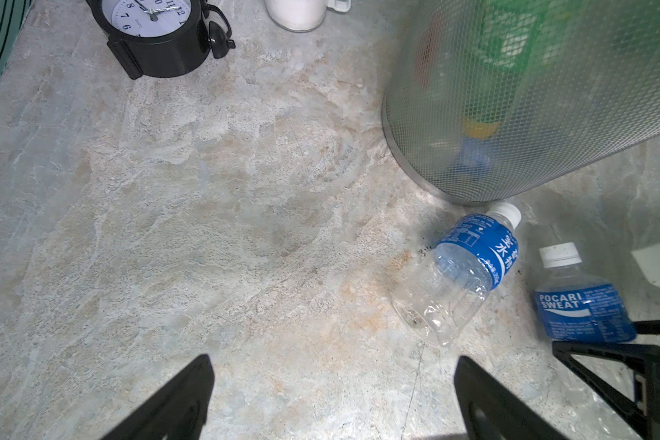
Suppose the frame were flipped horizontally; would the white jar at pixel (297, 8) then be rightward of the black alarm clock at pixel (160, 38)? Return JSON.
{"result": "no"}
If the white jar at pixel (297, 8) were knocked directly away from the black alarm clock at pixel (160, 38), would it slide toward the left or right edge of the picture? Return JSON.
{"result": "right"}
